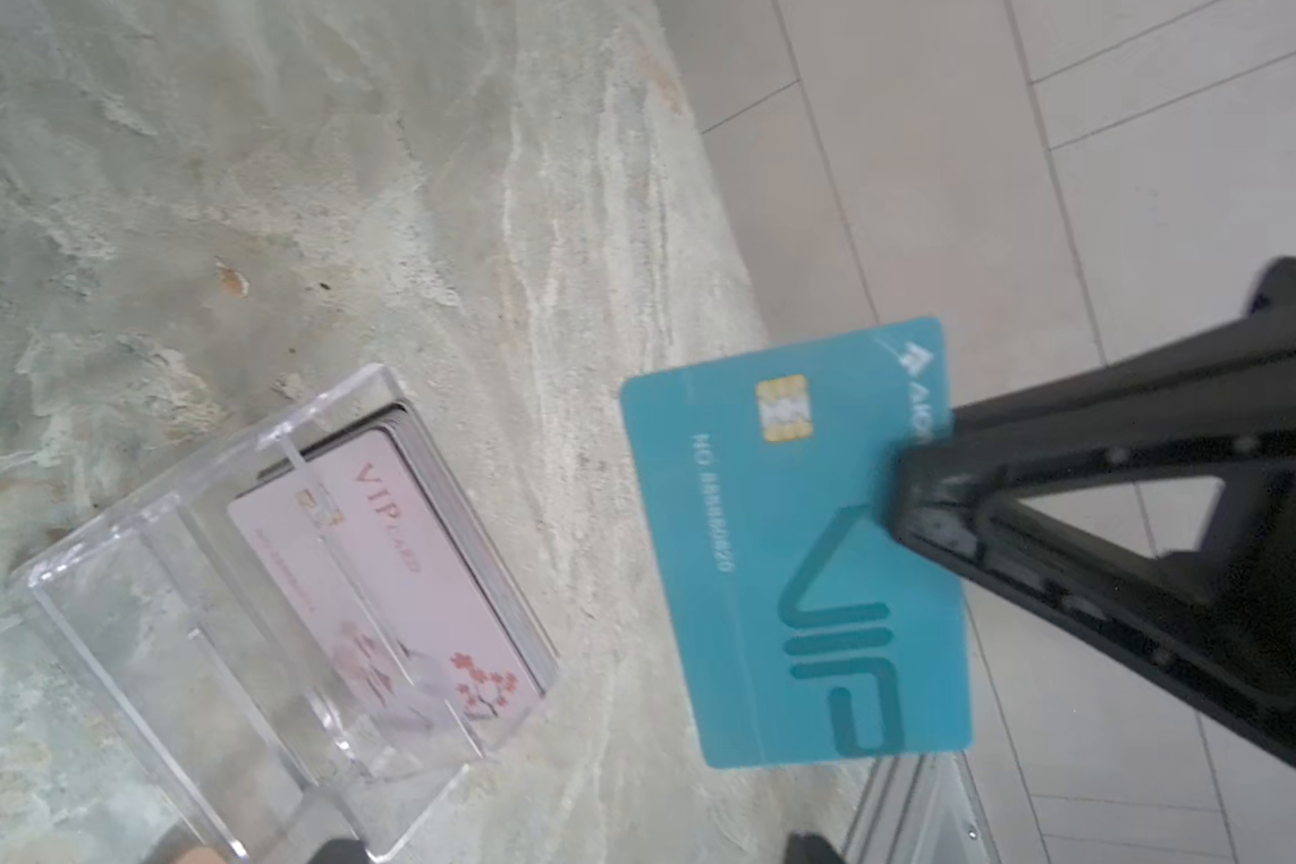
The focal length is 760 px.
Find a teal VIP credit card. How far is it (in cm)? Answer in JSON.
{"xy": [821, 634], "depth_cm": 17.6}
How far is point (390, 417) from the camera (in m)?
0.19
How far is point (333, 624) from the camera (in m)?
0.21
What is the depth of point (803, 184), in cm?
52.9
